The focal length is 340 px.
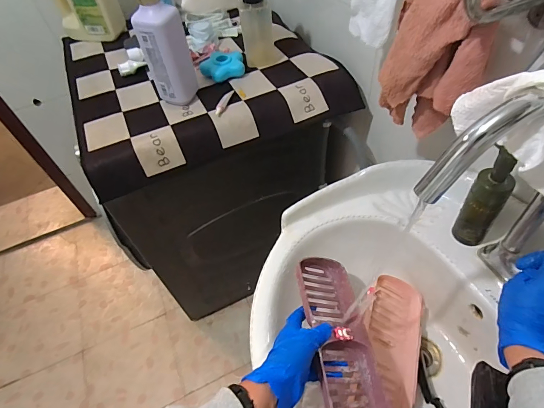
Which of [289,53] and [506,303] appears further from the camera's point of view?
[289,53]

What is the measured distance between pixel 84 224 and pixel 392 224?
57.33 inches

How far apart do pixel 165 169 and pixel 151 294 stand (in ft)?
2.856

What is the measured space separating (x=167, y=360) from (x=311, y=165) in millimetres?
850

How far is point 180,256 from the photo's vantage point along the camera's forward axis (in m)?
0.921

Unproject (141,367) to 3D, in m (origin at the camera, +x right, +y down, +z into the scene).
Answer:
(-0.444, 0.554, 1.173)

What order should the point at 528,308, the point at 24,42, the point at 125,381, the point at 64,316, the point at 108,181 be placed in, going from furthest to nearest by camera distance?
the point at 64,316 → the point at 125,381 → the point at 24,42 → the point at 108,181 → the point at 528,308

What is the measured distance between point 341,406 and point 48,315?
1.294 meters

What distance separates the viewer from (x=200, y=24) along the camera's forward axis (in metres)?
0.813

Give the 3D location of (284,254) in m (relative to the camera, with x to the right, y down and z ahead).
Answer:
(0.022, 0.087, 0.586)

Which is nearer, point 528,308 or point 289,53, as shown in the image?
point 528,308

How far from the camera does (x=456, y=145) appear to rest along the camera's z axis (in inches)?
11.42

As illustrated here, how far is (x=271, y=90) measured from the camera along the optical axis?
724 millimetres

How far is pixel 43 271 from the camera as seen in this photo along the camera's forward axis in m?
1.427

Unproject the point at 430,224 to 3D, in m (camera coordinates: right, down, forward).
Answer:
(0.266, 0.033, 0.565)

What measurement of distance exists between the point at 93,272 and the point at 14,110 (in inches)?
27.01

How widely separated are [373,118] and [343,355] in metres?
0.538

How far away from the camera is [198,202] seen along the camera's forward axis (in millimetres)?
802

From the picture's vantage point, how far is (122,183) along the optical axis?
65.9cm

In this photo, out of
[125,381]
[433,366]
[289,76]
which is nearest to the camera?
[433,366]

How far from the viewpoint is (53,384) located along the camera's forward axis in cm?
119.8

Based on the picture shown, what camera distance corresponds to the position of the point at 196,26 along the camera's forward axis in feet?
2.669

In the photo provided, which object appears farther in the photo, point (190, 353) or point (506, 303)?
point (190, 353)
